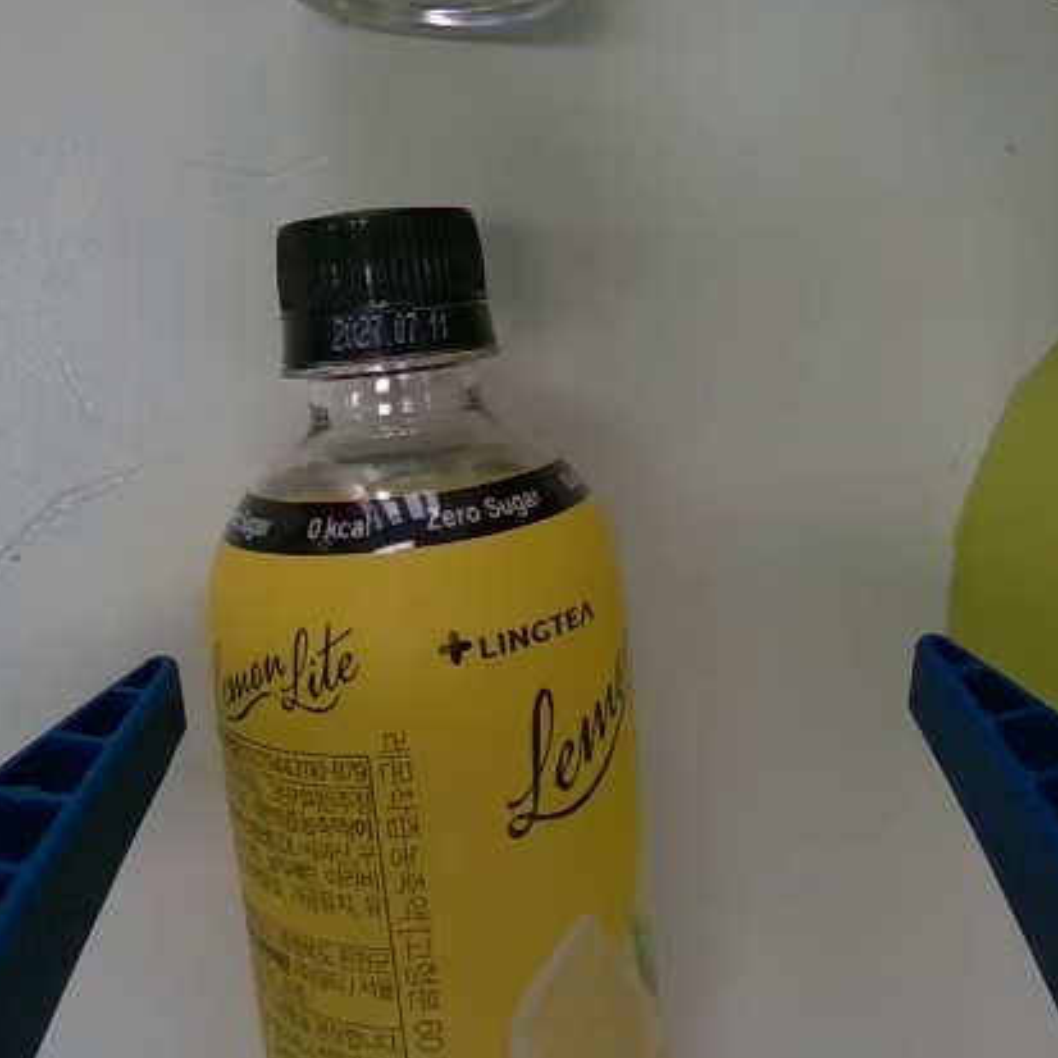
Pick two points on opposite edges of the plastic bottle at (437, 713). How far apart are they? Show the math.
Real size ≈ 5.8 cm
Endpoints: (218, 736), (630, 693)
Size in the image = √((630 - 218)² + (736 - 693)²) = 414 px
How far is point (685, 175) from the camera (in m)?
0.200
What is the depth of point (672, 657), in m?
0.206
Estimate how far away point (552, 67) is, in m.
0.190
